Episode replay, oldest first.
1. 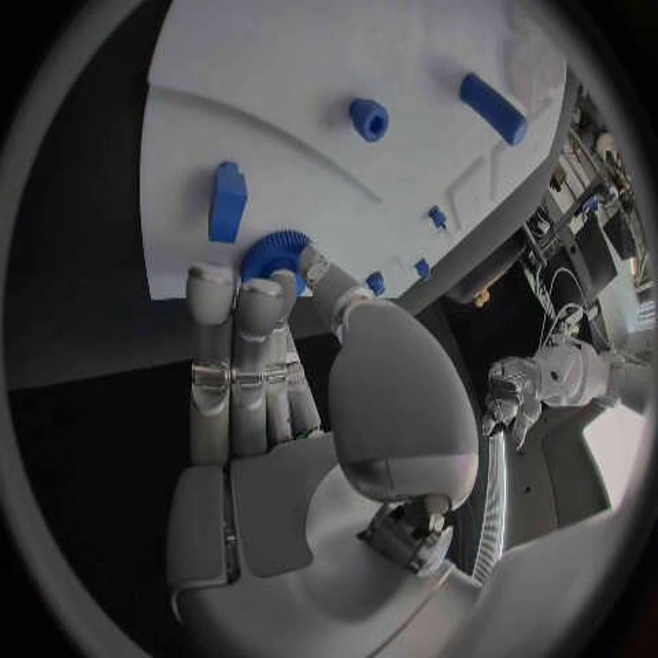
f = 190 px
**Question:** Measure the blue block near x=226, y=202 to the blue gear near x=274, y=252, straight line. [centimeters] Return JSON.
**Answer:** {"result_cm": 5.5}

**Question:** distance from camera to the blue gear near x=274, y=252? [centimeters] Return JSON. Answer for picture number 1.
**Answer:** {"result_cm": 11.3}

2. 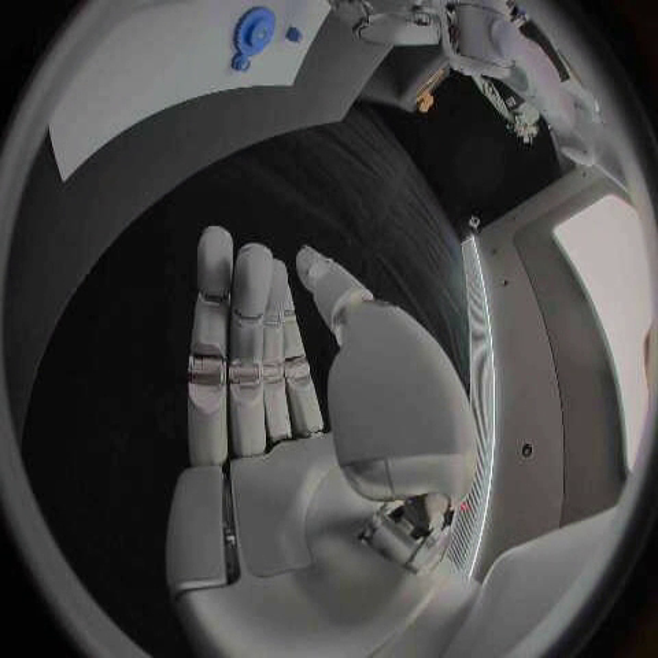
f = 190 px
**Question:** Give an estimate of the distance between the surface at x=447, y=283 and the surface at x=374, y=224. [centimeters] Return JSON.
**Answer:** {"result_cm": 100.9}

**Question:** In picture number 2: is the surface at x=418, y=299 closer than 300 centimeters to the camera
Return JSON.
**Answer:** {"result": true}

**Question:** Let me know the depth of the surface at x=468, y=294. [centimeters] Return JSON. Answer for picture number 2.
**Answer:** {"result_cm": 184.0}

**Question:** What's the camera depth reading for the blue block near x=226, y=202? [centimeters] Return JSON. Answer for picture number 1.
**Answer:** {"result_cm": 5.8}

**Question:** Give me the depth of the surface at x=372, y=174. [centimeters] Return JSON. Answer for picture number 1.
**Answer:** {"result_cm": 9.2}

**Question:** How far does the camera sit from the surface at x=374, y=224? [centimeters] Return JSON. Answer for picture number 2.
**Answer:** {"result_cm": 102.9}

